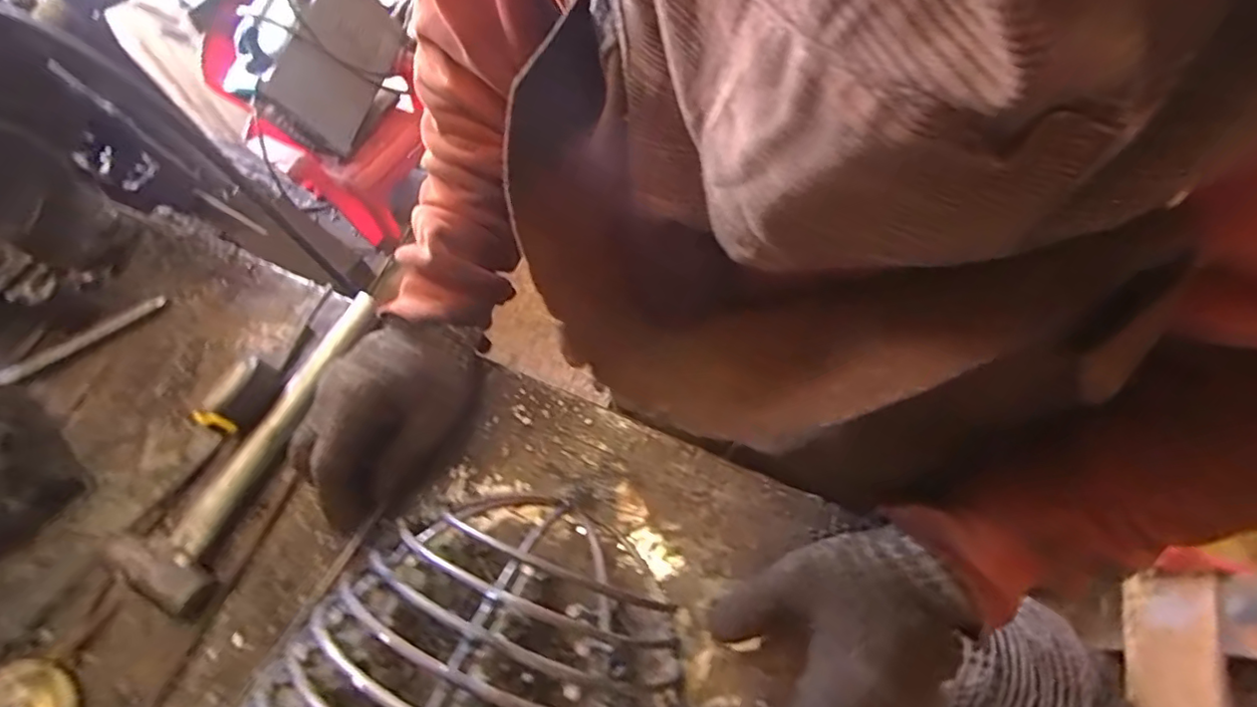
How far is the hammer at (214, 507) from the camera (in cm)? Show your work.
Opposite edges: (375, 307), (114, 570)
Actual size across the view ~ 27.3 cm
Size in the image = sqrt((375 - 114)**2 + (570 - 307)**2) = 371 px
Focal length ~ 560 px
Distance from the camera = focal length * actual size / size in the image = 560 * 27.3 / 371 = 41.2 cm
